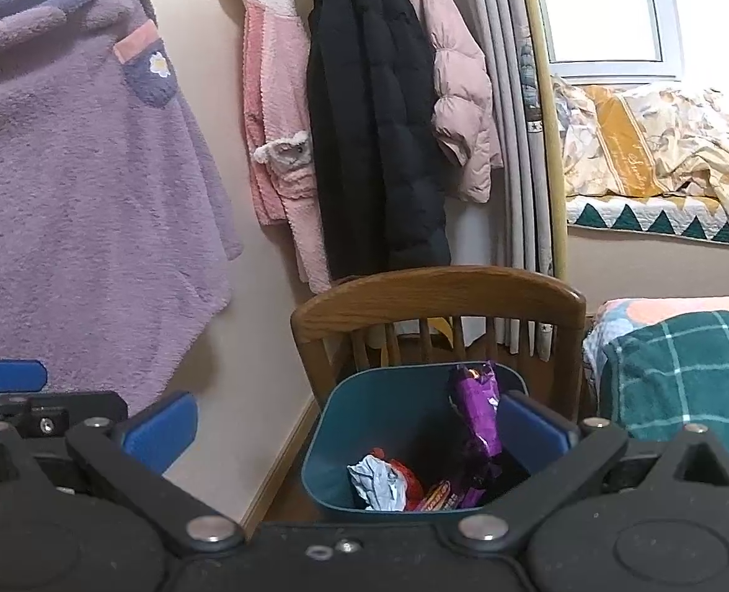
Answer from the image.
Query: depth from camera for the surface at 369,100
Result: Roughly 941 mm
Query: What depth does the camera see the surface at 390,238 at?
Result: Roughly 1008 mm
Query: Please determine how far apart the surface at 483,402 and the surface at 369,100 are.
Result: Roughly 749 mm
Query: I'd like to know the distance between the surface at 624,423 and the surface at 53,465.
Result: Roughly 668 mm
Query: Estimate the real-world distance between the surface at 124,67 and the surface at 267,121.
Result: Roughly 499 mm
